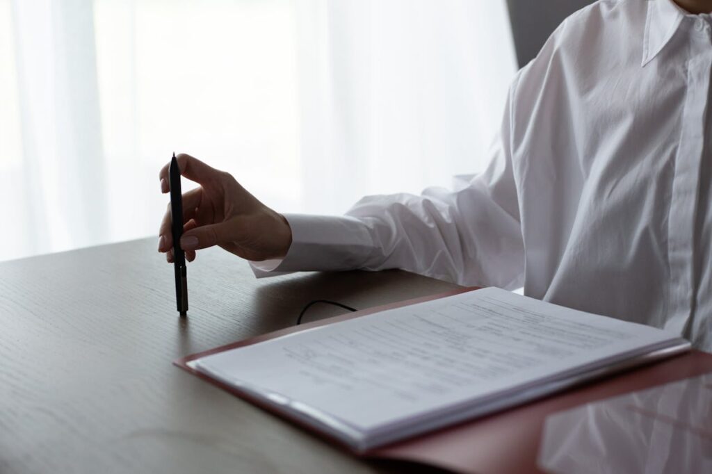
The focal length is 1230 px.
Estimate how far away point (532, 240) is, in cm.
128.4
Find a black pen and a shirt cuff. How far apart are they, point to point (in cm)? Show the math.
Black pen: at (178, 234), depth ≈ 103.4 cm
Shirt cuff: at (321, 245), depth ≈ 115.4 cm
Difference in the image plane ≈ 11.8 cm
Depth difference = 115.4 − 103.4 = 12.0 cm
Total distance = √(difference in the image plane² + depth difference²) = √(11.8² + 12.0²) = 16.8 cm
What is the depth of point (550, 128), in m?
1.29
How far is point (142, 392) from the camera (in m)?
0.86
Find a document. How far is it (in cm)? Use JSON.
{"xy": [429, 363], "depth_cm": 85.2}
